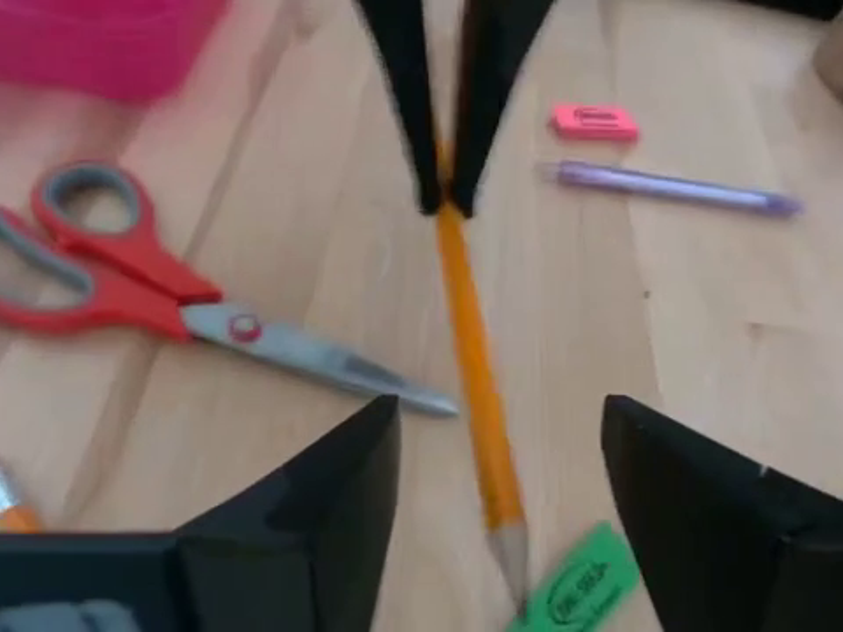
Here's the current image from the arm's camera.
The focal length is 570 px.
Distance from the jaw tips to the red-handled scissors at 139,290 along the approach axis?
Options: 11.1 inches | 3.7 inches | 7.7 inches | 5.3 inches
3.7 inches
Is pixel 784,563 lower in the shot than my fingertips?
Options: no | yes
yes
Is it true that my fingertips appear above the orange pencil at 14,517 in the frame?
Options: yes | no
yes
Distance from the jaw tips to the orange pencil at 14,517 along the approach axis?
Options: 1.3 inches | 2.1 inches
1.3 inches
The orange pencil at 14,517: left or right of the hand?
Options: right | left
left
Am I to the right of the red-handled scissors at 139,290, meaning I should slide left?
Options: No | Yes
Yes
